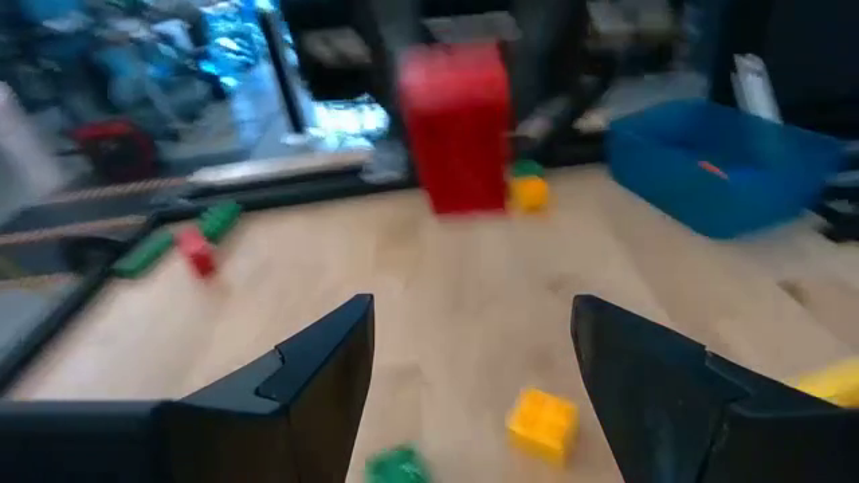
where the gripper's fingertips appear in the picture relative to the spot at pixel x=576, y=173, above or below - below
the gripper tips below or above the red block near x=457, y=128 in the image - below
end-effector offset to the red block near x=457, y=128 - 0.1 inches to the left; 1.7 inches up; 1.8 inches forward
